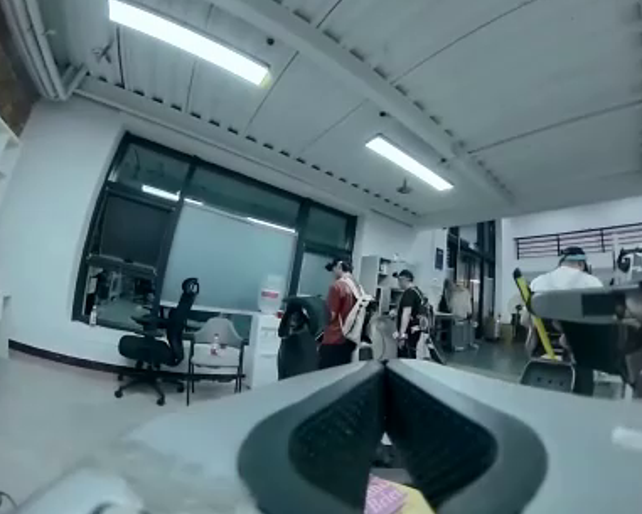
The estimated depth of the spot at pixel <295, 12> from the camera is 1.28 m.
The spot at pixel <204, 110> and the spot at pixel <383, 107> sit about 2.03 m from each other.
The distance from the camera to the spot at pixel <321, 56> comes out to 1.42 m.
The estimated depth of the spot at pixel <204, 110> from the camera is 2.56 m.
